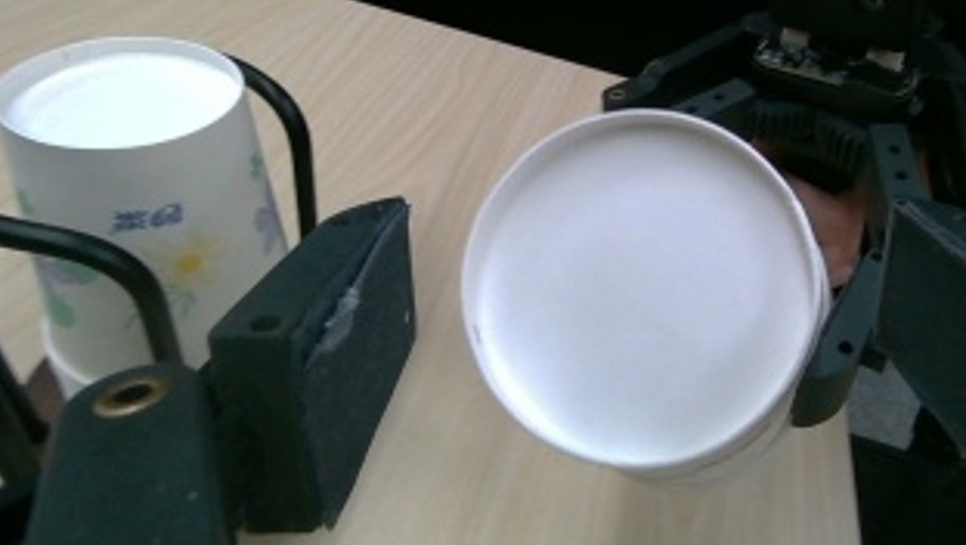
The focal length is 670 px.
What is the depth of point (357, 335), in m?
0.079
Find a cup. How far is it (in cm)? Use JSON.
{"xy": [648, 280], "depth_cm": 9.8}
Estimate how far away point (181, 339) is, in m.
0.182
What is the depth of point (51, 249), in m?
0.138
